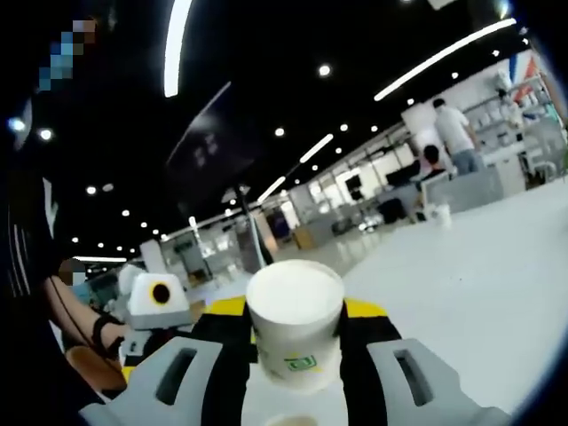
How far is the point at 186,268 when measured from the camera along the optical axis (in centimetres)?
550.2

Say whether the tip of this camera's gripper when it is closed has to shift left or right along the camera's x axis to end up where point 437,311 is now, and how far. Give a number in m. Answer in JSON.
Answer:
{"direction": "right", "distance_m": 0.306}

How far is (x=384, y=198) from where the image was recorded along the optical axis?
4.356 metres

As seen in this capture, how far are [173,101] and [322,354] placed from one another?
2.683m

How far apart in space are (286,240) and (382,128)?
14.960ft

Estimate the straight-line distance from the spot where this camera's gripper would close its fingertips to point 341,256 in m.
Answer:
3.923

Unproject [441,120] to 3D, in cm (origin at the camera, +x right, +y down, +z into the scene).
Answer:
(169.0, -109.9, 144.6)

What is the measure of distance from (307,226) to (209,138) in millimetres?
4895

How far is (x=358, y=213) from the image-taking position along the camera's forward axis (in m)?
5.556

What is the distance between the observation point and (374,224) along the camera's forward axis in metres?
4.823

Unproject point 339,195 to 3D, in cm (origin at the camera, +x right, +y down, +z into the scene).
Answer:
(141.1, -63.2, 570.9)

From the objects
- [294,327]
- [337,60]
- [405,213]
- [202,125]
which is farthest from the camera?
[405,213]

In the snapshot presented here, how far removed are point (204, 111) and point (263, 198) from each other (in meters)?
5.394

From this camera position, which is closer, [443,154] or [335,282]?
[335,282]

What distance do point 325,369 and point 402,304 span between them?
1.350ft

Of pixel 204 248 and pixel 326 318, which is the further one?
pixel 204 248

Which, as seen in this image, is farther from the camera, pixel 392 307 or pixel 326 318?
pixel 392 307

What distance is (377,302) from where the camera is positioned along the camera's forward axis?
0.467 m

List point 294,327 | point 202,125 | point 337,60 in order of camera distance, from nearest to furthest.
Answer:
point 294,327 → point 202,125 → point 337,60

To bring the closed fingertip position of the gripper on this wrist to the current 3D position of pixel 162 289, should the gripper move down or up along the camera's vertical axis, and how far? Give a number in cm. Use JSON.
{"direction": "down", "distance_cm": 2.5}

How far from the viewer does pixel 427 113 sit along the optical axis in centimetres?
329.5

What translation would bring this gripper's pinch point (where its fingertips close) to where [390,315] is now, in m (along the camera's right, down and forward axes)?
(0.229, 0.193, 0.251)

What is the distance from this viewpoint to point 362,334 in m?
0.071

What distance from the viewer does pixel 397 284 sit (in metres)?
0.500

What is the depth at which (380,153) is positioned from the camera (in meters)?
5.231

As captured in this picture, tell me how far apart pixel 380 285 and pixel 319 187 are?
540.3 centimetres

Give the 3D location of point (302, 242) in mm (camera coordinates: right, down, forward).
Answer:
(253, 813, 5714)
